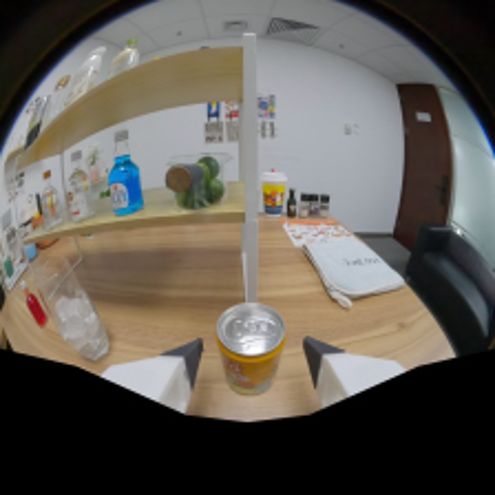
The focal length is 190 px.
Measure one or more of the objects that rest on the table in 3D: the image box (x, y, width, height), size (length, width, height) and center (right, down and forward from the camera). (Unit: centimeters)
1. yellow beverage can: [217, 303, 68, 93], [4.9, 4.9, 9.6], [0.2, 10.3, 15.5] cm

